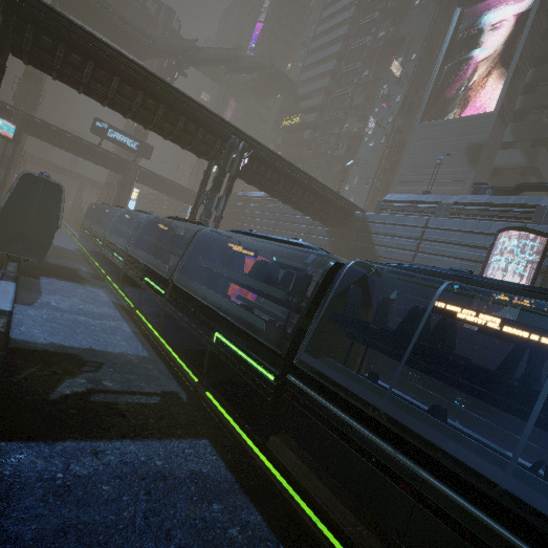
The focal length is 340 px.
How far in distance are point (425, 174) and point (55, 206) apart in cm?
3731

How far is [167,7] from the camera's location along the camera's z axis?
63365 millimetres

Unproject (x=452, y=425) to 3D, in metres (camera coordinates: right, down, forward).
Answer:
(3.83, 3.30, 7.41)

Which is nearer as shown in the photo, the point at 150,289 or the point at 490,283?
the point at 490,283

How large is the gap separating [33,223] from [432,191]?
3770 centimetres

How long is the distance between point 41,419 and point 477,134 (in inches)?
1704

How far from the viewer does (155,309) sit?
15.2 m

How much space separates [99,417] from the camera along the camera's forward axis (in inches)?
332

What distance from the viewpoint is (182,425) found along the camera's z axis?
31.4 ft

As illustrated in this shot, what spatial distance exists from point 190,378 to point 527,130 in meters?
41.6

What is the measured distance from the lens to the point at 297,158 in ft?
189

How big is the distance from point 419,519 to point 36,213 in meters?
21.9

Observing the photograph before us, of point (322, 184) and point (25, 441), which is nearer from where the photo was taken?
point (25, 441)

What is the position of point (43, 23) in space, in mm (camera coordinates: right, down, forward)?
(-11045, -11939, 15674)

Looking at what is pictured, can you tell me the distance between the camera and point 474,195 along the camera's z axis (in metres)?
24.7

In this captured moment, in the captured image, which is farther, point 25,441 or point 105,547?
point 25,441

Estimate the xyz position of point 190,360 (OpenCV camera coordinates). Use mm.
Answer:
(-3054, 3141, 11865)

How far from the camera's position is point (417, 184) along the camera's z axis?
40.2m

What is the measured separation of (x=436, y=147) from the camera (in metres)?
39.7

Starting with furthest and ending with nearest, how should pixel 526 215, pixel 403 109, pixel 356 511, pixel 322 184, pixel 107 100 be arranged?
1. pixel 403 109
2. pixel 322 184
3. pixel 526 215
4. pixel 107 100
5. pixel 356 511

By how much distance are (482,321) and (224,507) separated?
6.27m

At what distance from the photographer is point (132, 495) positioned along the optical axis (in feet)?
21.0

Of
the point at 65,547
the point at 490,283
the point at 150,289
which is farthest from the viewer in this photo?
the point at 150,289
